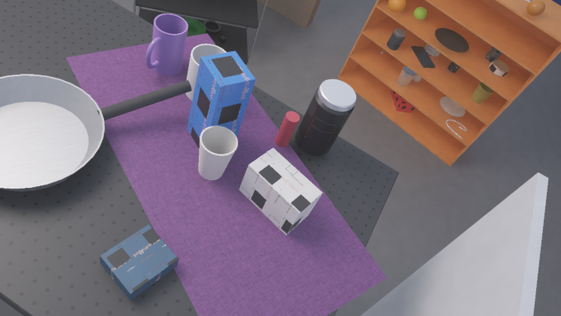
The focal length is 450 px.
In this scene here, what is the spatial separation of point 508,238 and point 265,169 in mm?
433

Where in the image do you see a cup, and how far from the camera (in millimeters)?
[217, 145], 810 millimeters

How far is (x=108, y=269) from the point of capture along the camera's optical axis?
651 millimetres

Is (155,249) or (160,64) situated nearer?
(155,249)

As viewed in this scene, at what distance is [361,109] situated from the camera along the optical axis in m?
2.486

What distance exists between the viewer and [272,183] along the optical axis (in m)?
0.750

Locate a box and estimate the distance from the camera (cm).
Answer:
[138,262], 65.8 cm

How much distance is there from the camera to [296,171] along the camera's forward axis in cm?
78.0

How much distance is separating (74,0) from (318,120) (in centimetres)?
62.5

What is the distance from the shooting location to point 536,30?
2113mm

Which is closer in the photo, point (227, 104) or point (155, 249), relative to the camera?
point (155, 249)

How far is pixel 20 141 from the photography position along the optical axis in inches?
29.41

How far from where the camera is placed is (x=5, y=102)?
779mm

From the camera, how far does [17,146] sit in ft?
2.427

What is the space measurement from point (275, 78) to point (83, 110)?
170.9cm

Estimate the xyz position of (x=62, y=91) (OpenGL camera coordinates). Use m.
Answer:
(-0.393, 0.119, -0.803)

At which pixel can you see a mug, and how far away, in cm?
(167, 44), 87.9 cm

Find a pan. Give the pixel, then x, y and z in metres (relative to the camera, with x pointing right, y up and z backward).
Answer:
(29,130), at (-0.431, 0.048, -0.765)

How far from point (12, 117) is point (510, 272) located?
86.0 centimetres

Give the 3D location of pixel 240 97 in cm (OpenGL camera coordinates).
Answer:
(-6.7, 10.1, -75.6)
